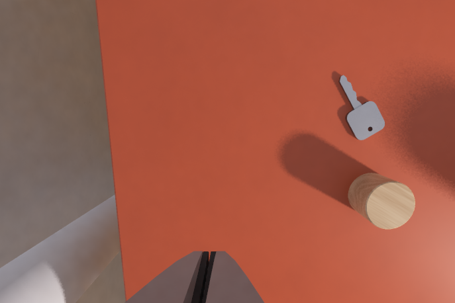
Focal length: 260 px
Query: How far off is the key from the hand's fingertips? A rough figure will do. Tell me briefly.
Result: Looks like 0.18 m.
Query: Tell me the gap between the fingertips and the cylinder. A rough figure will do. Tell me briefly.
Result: Around 0.15 m, I'd say.
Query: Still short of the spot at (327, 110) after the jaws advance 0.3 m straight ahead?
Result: No.
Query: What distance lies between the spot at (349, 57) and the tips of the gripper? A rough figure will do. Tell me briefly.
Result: About 0.20 m.
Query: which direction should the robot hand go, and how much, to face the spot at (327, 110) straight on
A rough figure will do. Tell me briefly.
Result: Correction is 0.09 m right and 0.07 m up.
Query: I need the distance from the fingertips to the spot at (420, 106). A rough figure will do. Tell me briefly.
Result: Roughly 0.22 m.
